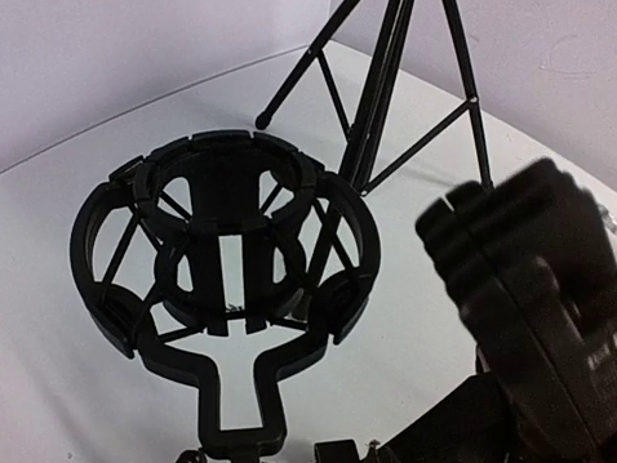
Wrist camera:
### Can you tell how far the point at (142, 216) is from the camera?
11.6 centimeters

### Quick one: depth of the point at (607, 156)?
63.5 centimeters

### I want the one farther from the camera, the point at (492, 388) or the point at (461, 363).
The point at (461, 363)

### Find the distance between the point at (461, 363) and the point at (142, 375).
26.9 centimeters

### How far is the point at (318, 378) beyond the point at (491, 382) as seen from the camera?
21.7 centimeters

